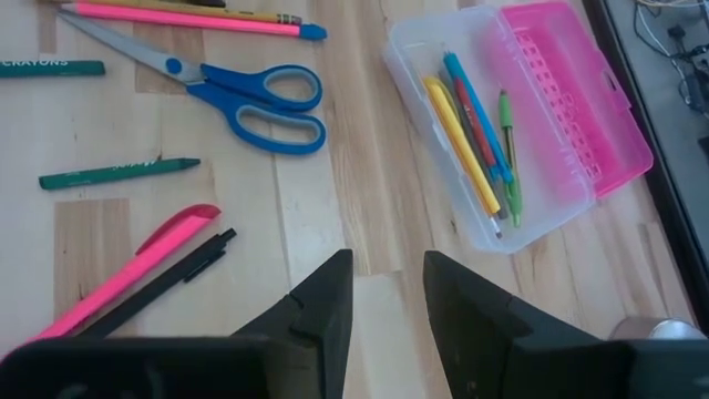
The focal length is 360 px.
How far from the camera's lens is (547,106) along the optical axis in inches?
13.47

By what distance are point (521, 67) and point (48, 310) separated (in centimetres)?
40.9

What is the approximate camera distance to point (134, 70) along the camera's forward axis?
0.811 feet

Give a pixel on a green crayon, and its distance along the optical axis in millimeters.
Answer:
(116, 173), 225 millimeters

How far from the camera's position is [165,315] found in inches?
8.53

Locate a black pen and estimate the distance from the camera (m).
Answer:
(166,282), 0.218 m

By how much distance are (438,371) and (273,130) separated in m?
0.221

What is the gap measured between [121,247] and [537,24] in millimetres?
472

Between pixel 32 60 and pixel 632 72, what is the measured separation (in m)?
0.609

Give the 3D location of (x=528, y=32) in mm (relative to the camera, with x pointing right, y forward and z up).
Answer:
(203, 419, 197)

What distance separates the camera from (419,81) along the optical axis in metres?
0.299

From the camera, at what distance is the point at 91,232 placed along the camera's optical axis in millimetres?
214

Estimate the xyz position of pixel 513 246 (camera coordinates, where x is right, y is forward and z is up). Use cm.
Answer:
(12.9, 29.4, -3.7)

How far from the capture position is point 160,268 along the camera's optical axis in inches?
8.78

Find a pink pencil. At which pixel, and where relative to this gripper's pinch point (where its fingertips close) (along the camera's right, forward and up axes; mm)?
(182,17), offset (-139, 156, 155)

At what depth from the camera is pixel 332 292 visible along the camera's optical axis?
7.6cm

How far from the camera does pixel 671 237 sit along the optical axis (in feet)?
1.383

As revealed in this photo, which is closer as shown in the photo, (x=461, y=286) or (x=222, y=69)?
(x=461, y=286)

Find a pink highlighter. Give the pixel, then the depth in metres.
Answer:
(132,269), 0.214 metres

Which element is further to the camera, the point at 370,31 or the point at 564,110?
the point at 564,110

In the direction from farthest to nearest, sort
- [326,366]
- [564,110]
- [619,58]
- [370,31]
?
[619,58], [564,110], [370,31], [326,366]
